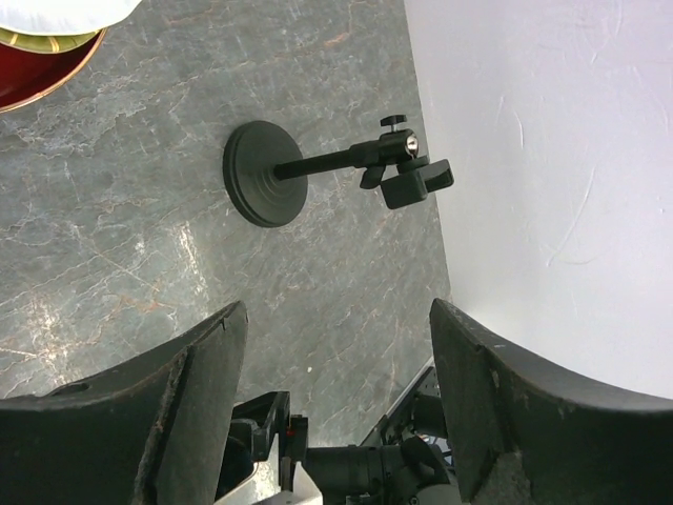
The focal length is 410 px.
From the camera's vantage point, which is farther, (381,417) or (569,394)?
(381,417)

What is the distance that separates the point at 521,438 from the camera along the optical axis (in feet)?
0.241

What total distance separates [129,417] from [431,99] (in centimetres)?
86.1

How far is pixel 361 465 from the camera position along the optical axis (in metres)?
0.302

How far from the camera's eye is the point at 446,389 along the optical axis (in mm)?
123

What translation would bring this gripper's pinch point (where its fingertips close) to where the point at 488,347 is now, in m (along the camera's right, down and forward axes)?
(0.035, 0.003, -0.054)

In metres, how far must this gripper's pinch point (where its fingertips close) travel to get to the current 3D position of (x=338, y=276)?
0.397

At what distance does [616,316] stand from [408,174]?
664mm

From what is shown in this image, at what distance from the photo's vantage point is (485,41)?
74.7 cm

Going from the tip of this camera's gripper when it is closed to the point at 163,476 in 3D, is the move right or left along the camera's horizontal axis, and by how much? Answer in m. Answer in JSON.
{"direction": "left", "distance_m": 0.033}

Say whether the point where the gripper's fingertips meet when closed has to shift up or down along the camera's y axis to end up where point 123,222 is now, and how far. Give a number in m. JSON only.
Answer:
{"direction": "up", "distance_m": 0.043}

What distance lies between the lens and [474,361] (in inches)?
3.83

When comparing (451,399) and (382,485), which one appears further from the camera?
(382,485)

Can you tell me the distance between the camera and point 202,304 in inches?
14.72

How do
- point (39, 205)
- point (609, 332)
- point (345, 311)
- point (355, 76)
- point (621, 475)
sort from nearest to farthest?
point (621, 475) → point (39, 205) → point (345, 311) → point (355, 76) → point (609, 332)

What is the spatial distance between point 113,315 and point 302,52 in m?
0.377

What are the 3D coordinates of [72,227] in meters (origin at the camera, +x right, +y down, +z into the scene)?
(-0.191, -0.019, 0.289)

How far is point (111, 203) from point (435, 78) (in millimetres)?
691

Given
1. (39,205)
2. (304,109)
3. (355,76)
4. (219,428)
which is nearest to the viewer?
(219,428)

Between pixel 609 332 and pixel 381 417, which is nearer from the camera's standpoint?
pixel 381 417

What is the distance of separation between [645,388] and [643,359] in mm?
61

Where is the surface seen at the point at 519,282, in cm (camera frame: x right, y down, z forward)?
(36.2, 5.8, 83.9)

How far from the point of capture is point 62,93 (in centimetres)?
28.8

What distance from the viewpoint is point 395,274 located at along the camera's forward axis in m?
0.674

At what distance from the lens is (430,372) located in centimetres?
74.5

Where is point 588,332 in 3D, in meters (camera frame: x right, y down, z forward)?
(0.479, 0.154, 0.797)

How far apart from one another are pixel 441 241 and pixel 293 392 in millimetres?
489
